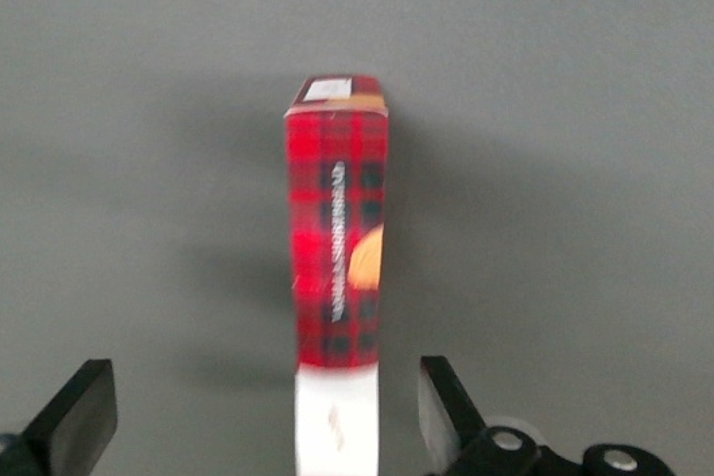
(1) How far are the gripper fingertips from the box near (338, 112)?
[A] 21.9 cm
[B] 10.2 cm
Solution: [B] 10.2 cm
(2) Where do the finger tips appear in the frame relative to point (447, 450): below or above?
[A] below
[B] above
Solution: [B] above
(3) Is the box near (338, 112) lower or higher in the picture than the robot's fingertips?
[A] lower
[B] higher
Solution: [B] higher
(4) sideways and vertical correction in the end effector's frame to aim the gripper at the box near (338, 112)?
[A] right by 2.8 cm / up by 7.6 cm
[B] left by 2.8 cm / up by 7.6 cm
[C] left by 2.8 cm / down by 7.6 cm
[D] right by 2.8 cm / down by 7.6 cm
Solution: [A] right by 2.8 cm / up by 7.6 cm
